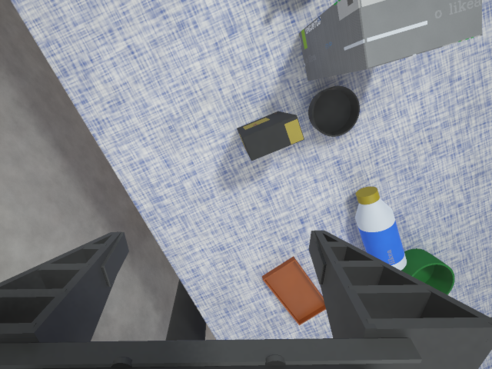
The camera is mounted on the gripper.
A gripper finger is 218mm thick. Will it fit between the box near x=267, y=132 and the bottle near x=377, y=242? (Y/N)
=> N
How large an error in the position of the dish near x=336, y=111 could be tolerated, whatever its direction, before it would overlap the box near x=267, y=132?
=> approximately 35mm
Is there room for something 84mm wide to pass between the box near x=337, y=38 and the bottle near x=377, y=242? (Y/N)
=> Y
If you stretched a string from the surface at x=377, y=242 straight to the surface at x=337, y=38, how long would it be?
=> approximately 283mm
